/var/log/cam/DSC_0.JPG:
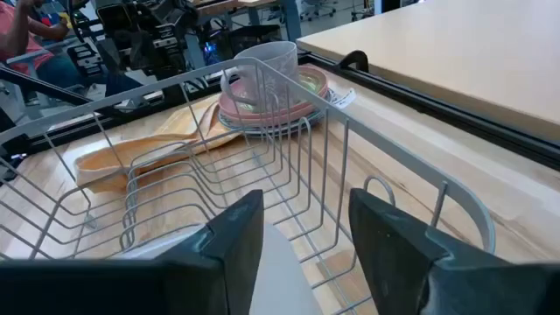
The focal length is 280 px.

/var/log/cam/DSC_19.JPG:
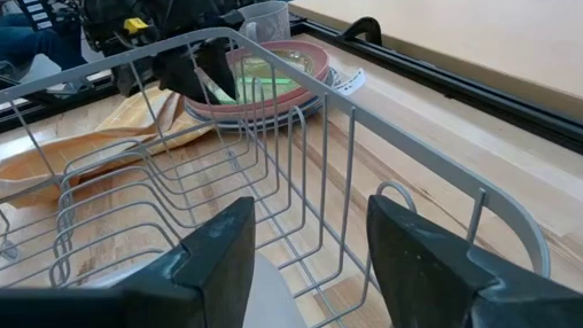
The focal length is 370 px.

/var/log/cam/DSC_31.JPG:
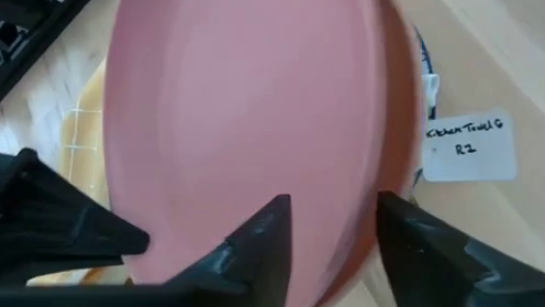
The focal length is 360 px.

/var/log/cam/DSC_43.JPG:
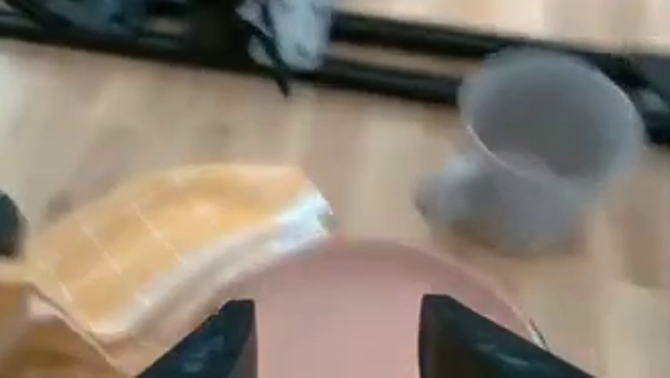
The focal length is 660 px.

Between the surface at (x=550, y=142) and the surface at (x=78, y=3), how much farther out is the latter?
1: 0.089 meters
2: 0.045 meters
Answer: 1
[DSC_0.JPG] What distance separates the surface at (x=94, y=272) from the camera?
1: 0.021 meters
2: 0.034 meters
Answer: 2
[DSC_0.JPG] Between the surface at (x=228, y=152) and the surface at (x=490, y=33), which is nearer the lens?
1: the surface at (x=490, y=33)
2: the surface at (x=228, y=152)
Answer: 2
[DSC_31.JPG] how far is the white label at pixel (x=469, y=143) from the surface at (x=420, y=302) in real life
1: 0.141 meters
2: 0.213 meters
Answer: 1
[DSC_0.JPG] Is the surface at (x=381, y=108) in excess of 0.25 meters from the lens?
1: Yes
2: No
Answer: 1
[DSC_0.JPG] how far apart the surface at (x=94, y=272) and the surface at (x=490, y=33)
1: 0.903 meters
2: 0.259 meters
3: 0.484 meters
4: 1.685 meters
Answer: 1
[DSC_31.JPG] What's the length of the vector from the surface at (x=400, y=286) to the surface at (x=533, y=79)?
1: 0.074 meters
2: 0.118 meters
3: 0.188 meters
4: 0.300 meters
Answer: 3
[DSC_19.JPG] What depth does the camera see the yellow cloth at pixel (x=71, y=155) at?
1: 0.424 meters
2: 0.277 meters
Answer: 1
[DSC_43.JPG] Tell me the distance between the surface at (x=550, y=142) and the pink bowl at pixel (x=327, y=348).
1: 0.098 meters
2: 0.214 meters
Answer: 2
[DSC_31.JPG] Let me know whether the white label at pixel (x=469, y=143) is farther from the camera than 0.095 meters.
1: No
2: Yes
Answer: 2
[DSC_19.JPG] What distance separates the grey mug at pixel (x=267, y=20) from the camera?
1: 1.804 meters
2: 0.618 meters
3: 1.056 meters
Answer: 2
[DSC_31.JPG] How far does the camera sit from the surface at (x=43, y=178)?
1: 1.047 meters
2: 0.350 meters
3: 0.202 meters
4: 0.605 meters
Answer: 3
